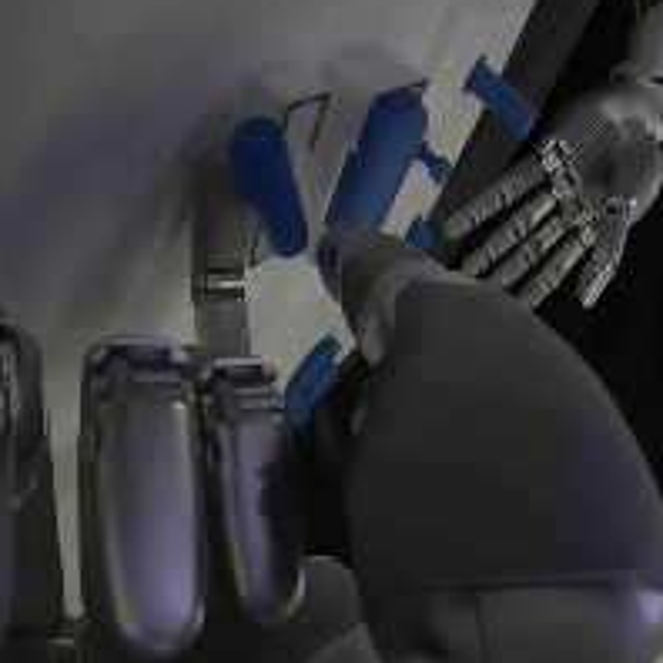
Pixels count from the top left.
(1) Calculate the distance from the spot at (x=142, y=88) to the spot at (x=242, y=38). I need it in centimeters. Digits only.
Solution: 3.3
(2) Calculate the distance from the spot at (x=85, y=51) to the spot at (x=215, y=132). I need it in centimeters. Digits only.
Solution: 5.3
(3) Calculate the distance from the spot at (x=128, y=18) to the spot at (x=65, y=61). I need it in centimeters. Digits only.
Solution: 1.7
(4) Please report the distance between the lens and the spot at (x=65, y=61). I need it in centimeters. Digits only.
Solution: 8.0
(5) Can you tell me which is farther away, the spot at (x=242, y=38) or the spot at (x=128, y=18)?
Solution: spot at (x=242, y=38)
(6) Estimate the distance between the camera and the spot at (x=215, y=132). I need it in centimeters. Digits only.
Solution: 13.3
